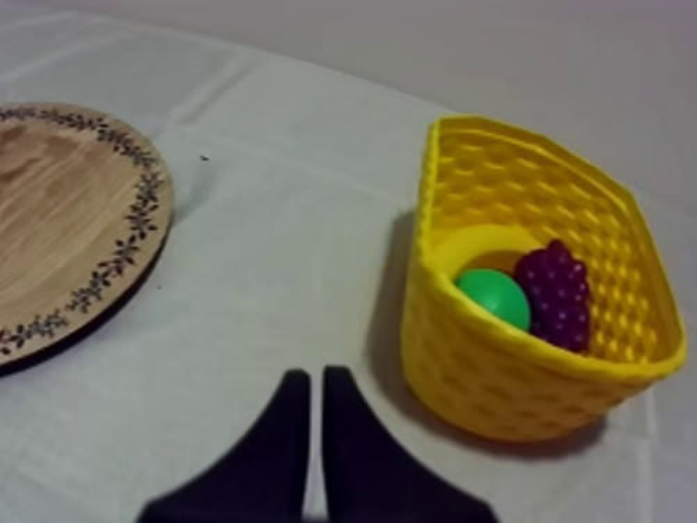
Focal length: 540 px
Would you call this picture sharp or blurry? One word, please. Blurry
depth from camera for the spot at (559, 322)
I need it in millimeters. Answer in JSON. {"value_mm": 351}
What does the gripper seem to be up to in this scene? It may be getting ready to move items between the basket and the round wooden board, though it isn't holding anything visible yet.
Along the viewing direction, how far away is the spot at (452, 134)? I need it in millimeters. Answer in JSON. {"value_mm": 376}
Range to the spot at (486, 274)? I need it in millimeters. Answer in JSON. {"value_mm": 347}
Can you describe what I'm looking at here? A yellow basket with a woven-looking texture sits on a white cloth, holding a green round item, a purple bunch that looks like grapes and a curved yellow item. To the left is part of a round wooden board with a dark leafy pattern around its rim. Two dark gripper fingers reach in from the bottom edge.
I wonder if the basket at (508, 377) is further away from the camera than the spot at (416, 149). Answer in JSON. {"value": false}
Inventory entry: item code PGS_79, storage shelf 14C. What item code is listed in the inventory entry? The item code listed is PGS_79.
